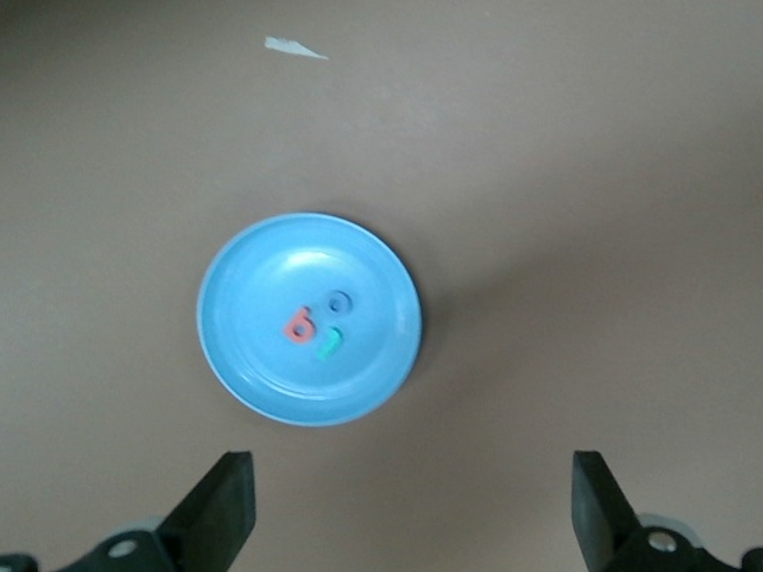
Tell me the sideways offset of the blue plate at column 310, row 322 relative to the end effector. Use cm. 12 left
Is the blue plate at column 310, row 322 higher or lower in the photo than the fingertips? higher
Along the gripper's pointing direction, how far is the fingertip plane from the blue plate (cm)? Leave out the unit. 33
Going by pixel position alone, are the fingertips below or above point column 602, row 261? below
